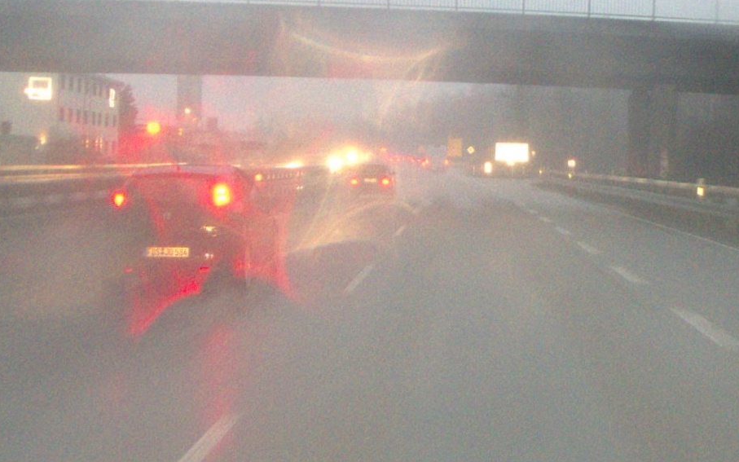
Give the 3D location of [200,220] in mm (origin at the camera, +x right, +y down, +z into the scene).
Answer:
(-1736, -114, 13871)

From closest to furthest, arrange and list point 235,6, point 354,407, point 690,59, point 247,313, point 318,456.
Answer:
point 318,456 < point 354,407 < point 247,313 < point 235,6 < point 690,59

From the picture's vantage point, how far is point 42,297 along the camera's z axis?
13613 millimetres

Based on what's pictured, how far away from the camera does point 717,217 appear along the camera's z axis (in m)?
34.1

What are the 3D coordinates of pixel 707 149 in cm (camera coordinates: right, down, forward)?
(905, -206, 3459)

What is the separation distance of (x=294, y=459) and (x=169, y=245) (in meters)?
7.36

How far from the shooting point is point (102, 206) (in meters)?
13.7

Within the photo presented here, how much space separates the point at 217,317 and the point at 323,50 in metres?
36.0

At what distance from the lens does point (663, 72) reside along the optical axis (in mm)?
50089

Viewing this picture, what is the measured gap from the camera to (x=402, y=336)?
1148 centimetres

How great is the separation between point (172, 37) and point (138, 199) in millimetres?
35548

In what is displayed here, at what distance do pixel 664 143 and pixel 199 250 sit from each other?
38.6 metres

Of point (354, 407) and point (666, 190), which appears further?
point (666, 190)

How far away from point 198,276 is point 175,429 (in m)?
6.31

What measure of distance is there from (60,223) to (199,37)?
35.7m

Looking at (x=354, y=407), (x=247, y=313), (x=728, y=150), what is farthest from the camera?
(x=728, y=150)

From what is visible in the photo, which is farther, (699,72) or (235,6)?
(699,72)

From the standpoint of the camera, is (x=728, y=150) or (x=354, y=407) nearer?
(x=354, y=407)

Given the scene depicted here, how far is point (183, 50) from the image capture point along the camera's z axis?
159 feet

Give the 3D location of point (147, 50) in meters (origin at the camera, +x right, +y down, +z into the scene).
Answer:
(-7.99, -6.27, 48.41)

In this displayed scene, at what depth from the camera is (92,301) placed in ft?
45.3

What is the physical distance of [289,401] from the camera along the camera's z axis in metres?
8.48

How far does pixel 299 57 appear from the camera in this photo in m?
49.0
